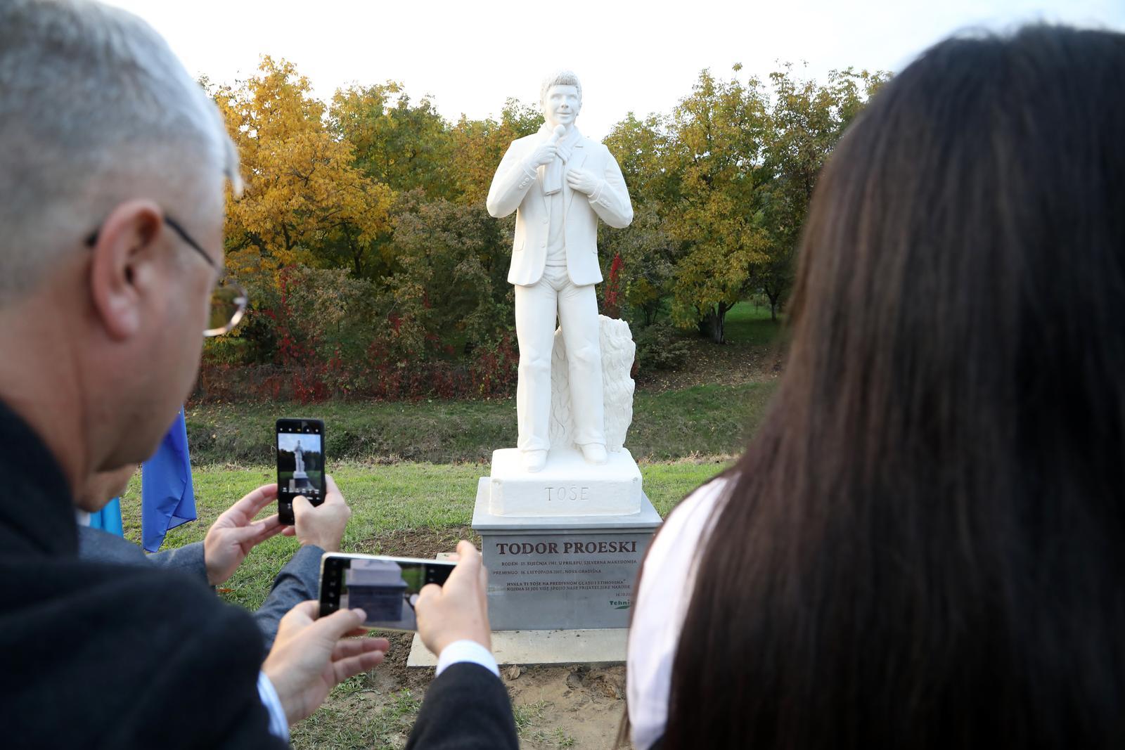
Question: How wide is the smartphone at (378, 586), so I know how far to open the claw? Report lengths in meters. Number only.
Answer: 0.073

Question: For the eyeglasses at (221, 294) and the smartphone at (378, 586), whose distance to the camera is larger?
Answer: smartphone

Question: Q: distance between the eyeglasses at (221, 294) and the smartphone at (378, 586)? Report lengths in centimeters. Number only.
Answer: 34.2

